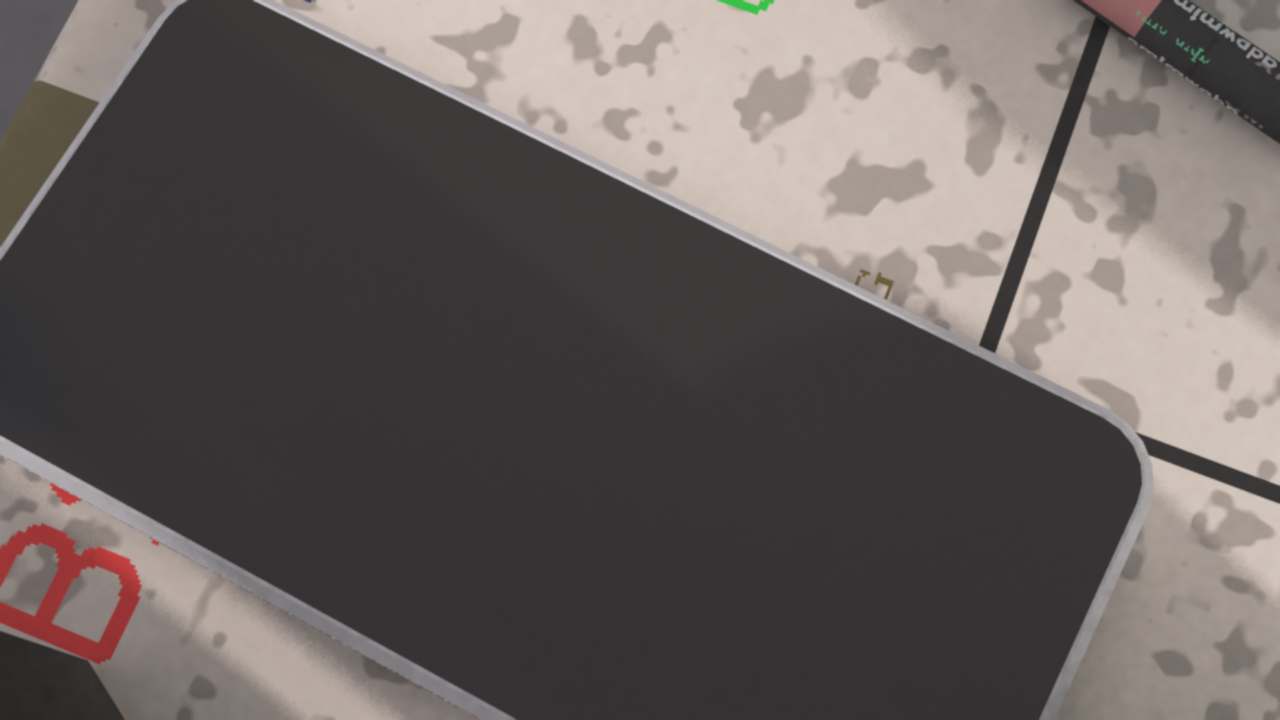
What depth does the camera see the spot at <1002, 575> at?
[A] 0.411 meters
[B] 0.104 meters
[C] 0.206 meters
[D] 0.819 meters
[C]
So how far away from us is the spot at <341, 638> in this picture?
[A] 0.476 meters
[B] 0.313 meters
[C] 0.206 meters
[C]
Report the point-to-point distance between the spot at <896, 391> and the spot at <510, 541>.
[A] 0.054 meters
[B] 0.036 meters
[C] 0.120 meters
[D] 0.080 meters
[A]
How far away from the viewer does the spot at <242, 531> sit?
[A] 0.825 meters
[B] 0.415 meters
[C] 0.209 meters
[C]
